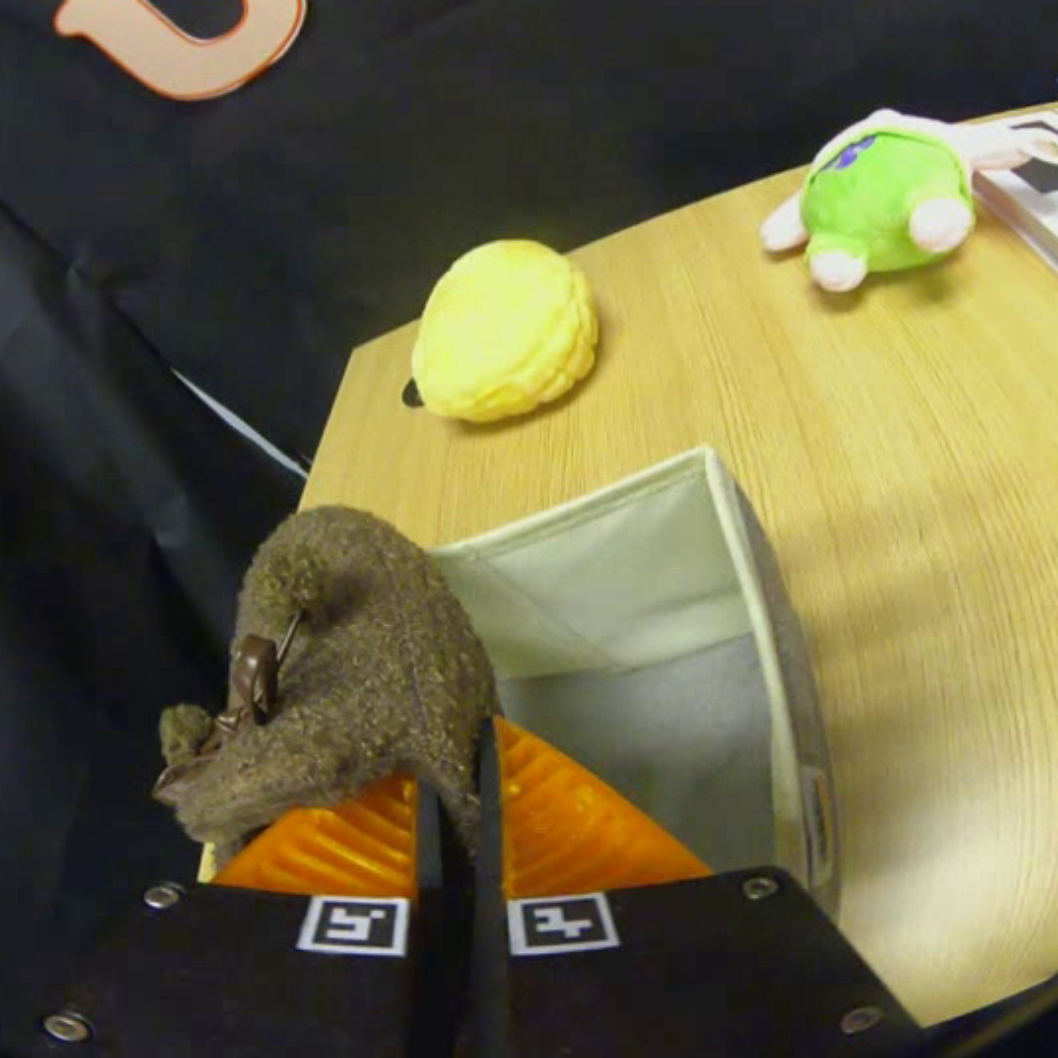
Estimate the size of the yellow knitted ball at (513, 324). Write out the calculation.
Real size ~ 14.3 cm
Endpoints: (413, 358), (591, 299)
Size in pixels = sqrt((591 - 413)**2 + (358 - 299)**2) = 188 px
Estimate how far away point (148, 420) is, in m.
0.786
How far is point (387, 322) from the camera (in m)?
0.820
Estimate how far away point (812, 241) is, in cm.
37.7
